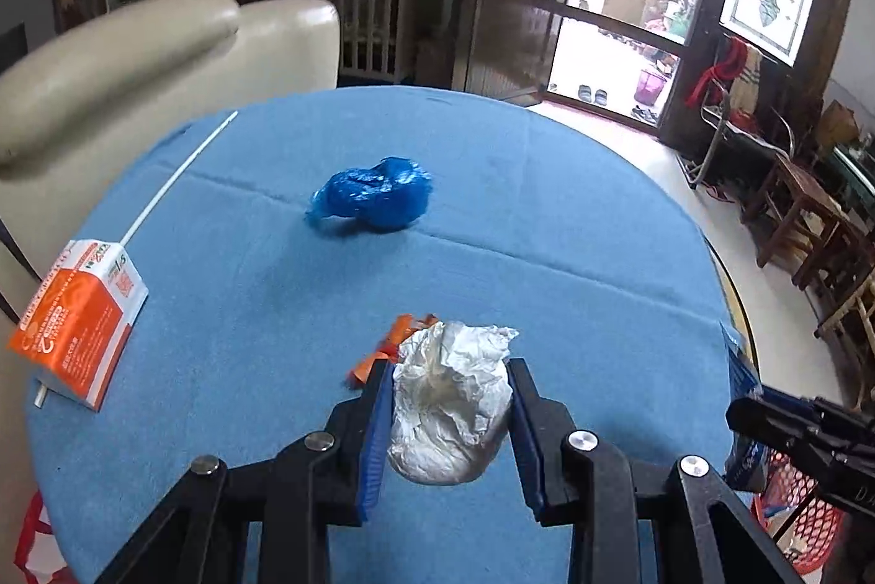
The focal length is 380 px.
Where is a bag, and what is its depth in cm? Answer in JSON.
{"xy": [375, 194], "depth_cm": 34.1}
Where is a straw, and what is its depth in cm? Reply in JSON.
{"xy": [177, 173], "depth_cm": 42.2}
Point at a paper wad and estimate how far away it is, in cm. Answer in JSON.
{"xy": [452, 399], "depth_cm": 10.9}
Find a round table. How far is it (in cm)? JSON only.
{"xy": [508, 232], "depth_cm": 39.8}
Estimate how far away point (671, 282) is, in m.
0.37
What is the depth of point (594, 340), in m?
0.31
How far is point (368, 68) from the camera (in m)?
1.92
